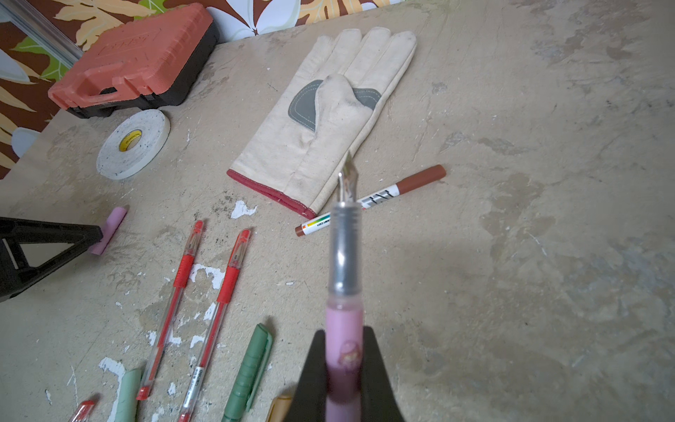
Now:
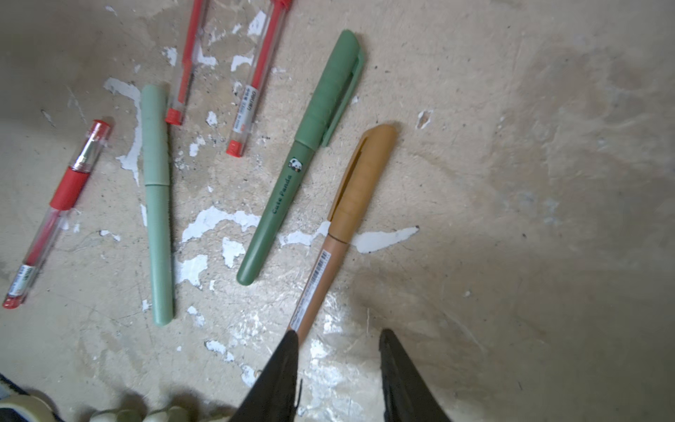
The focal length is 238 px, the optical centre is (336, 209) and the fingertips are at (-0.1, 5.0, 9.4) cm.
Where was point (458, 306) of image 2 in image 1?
out of view
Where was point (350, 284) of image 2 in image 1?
out of view
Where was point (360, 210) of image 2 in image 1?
out of view
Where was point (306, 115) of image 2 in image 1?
[233, 389]
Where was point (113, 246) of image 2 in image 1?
out of view
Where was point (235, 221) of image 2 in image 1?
out of view
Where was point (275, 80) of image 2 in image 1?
[218, 353]
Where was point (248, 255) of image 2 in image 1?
out of view
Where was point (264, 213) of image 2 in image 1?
out of view
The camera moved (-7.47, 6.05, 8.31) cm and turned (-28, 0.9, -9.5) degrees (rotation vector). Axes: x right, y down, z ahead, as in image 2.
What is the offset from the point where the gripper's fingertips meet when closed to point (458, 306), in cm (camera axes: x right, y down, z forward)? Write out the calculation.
Same point in image 1: out of view, so can't triangulate
Depth ≈ 11.6 cm
Right of the camera ≈ 6.0 cm
Down from the camera ≈ 4.4 cm
From the fingertips = (right, down, depth) − fingertips = (6.0, 4.4, 11.6) − (-0.1, 5.0, 9.4) = (6.1, -0.6, 2.2) cm
Would the fingertips close on that exact spot? no
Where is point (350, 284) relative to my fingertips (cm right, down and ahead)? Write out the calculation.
Same point in image 1: out of view, so can't triangulate
Depth ≈ 12.7 cm
Right of the camera ≈ 0.7 cm
Down from the camera ≈ 3.8 cm
From the fingertips = (right, down, depth) − fingertips = (0.7, 3.8, 12.7) − (-0.1, 5.0, 9.4) = (0.8, -1.2, 3.3) cm
Would the fingertips close on that exact spot? no
